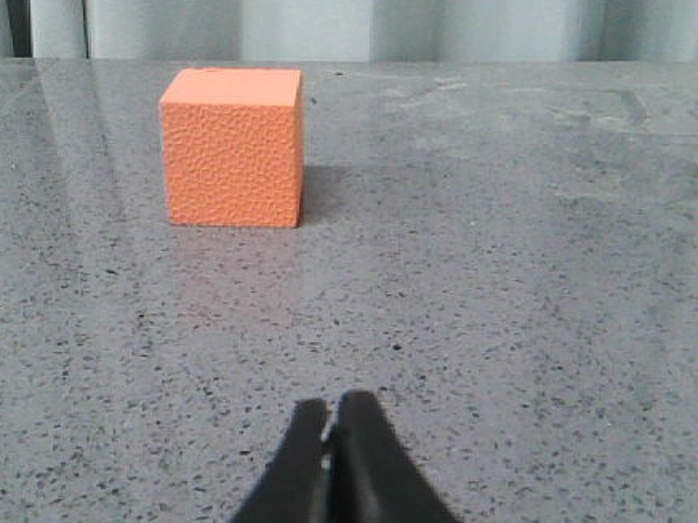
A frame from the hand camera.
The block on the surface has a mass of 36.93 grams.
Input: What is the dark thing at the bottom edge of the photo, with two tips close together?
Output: The robot's gripper
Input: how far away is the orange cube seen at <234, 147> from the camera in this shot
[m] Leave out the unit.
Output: 0.348
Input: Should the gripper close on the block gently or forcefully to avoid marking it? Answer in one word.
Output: Gently
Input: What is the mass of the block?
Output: 36.93 grams
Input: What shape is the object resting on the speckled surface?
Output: It is shaped like a cube.
